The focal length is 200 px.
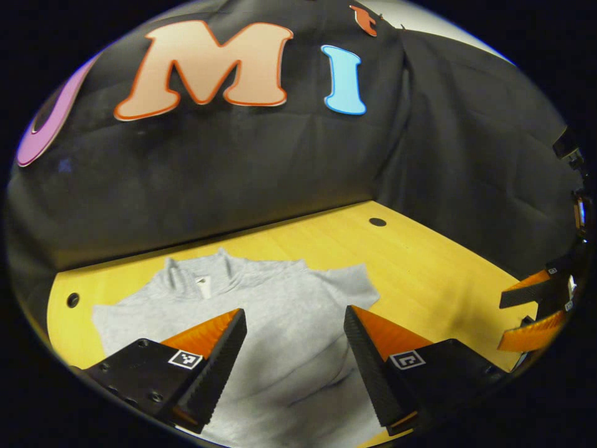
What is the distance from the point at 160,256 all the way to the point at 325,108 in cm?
55.6

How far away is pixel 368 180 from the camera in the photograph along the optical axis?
60.1 centimetres

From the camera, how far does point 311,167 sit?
0.470 meters

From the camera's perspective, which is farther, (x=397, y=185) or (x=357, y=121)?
(x=397, y=185)

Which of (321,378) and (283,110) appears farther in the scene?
(283,110)

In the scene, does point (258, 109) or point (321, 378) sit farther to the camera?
point (258, 109)

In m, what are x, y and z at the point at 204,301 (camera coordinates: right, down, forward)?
(-0.159, 0.148, 0.286)

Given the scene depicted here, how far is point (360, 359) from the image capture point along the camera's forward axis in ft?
0.281

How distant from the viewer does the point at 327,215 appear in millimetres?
585

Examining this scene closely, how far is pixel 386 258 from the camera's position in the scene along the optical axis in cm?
40.7

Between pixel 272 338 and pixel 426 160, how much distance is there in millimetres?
738

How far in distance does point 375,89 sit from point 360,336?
2.195 feet

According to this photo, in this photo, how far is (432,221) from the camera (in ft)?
2.003

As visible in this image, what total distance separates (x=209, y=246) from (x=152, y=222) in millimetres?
150

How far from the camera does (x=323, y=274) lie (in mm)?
359

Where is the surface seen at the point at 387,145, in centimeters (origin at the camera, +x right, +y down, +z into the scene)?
(29.9, -29.9, 57.4)

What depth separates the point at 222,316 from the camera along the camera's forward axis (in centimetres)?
12.1
